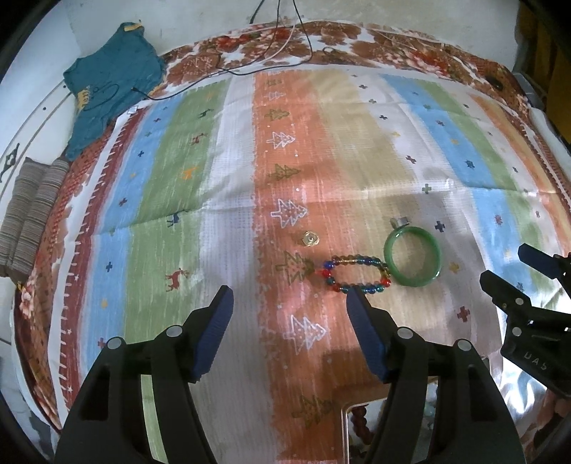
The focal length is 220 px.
Question: Identify the one closer to the camera: pixel <443, 188> or pixel <327, 388>. Tell me briefly.
Answer: Pixel <327, 388> sits closer.

Question: What is the distance between the camera and pixel <236, 203>? Tell me briefly.
Answer: I'd say 26.1 cm.

Question: Range to pixel <408, 131>? Tell me briefly.
Answer: About 30.9 cm.

Question: Report the depth value at pixel <275, 136>. Tell me briefly.
Answer: Around 31.4 cm.

Question: Between pixel <122, 274> and pixel <196, 74>, which is further from where the shot was taken? Tell me briefly.
Answer: pixel <196, 74>

Question: Distance of pixel <236, 203> relative to pixel <408, 131>? Tell me briefly.
Answer: Roughly 30.8 cm.

